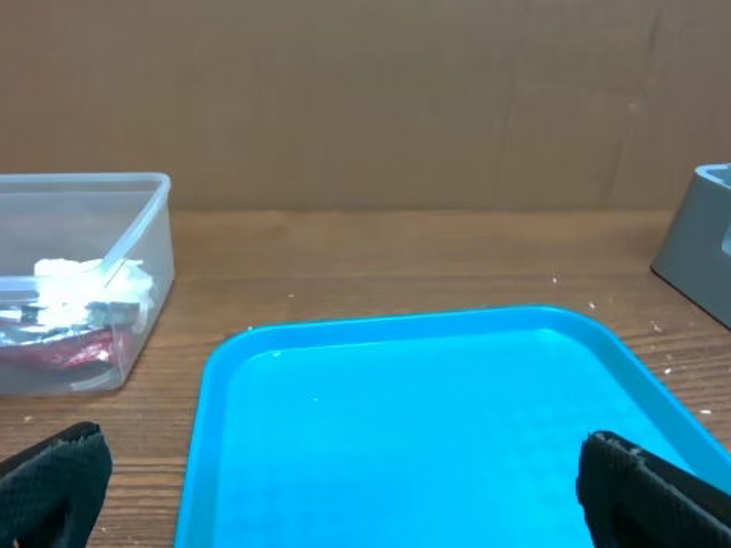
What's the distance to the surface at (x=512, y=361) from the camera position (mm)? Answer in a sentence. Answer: I'd estimate 370 mm.
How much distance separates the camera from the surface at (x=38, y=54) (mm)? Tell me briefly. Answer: 509 mm or so.
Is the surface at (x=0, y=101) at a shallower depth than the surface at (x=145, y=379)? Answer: nope
